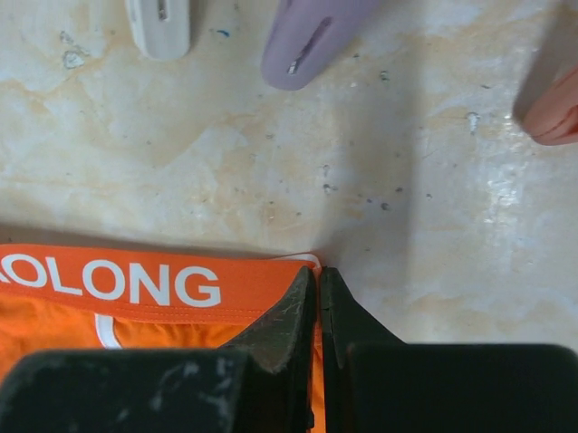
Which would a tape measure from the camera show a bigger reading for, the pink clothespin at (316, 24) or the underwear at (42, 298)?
The underwear.
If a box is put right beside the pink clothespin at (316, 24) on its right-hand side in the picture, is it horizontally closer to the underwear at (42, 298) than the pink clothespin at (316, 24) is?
No.
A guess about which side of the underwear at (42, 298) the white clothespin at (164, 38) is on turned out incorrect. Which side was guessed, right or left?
Left.
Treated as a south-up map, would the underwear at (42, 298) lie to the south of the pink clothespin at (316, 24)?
No.
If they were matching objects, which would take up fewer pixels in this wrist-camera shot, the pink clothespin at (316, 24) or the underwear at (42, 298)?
The underwear.
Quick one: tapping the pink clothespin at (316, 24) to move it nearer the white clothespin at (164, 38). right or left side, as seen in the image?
Right.
